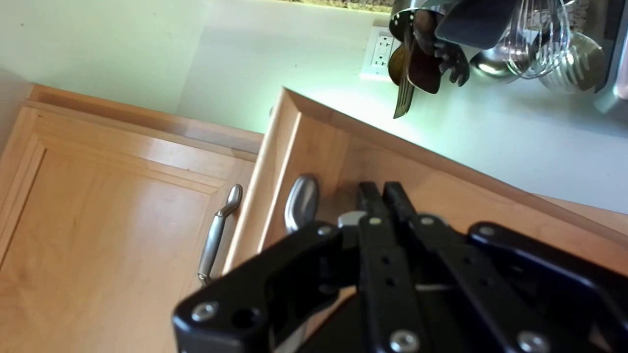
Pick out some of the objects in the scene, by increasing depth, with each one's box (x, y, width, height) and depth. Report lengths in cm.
- wooden cabinet: [0, 103, 254, 250]; 40.9 cm
- black spatula: [435, 0, 82, 50]; 45.2 cm
- metal slotted spoon: [539, 33, 65, 61]; 50.3 cm
- metal whisk: [502, 0, 69, 79]; 52.8 cm
- metal ladle: [470, 31, 49, 53]; 56.0 cm
- white electrical outlet: [360, 26, 41, 55]; 72.6 cm

